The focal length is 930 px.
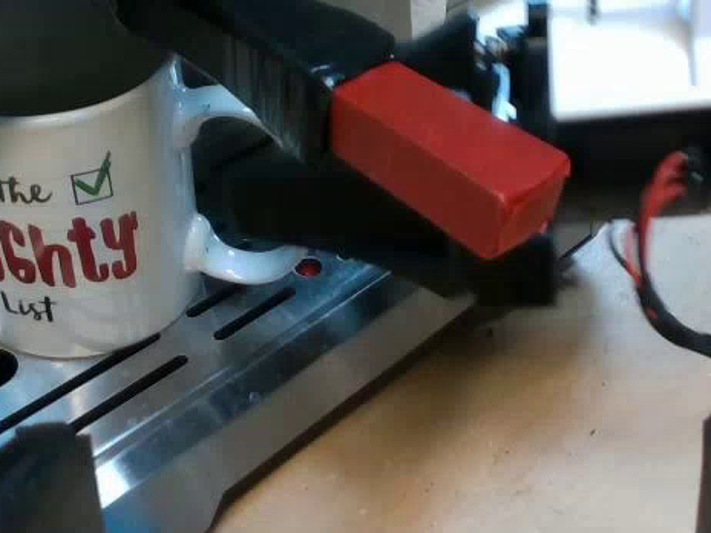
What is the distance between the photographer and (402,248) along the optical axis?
0.898 ft

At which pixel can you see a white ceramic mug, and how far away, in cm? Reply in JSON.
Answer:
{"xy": [40, 219], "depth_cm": 27.1}

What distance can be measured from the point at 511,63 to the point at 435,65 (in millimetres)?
22

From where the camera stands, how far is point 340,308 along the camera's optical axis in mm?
338

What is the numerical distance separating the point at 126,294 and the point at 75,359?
0.031 meters

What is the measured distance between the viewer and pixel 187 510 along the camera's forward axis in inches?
11.92

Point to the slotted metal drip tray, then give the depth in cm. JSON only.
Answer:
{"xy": [262, 365], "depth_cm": 31.8}

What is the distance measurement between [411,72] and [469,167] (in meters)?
0.032

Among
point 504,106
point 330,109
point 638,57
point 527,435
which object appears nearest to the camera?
point 330,109

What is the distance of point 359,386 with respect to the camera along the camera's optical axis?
0.350m

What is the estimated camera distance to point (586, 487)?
34.5 centimetres

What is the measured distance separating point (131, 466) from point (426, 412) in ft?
0.423

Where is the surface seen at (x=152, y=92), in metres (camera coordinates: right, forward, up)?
(-0.058, 0.270, 0.050)

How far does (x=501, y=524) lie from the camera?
13.09 inches

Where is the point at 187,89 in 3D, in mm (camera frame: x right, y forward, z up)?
(-52, 291, 55)

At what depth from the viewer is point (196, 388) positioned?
0.308 m

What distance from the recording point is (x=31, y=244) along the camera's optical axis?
0.909 feet

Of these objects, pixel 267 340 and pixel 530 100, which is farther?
pixel 267 340
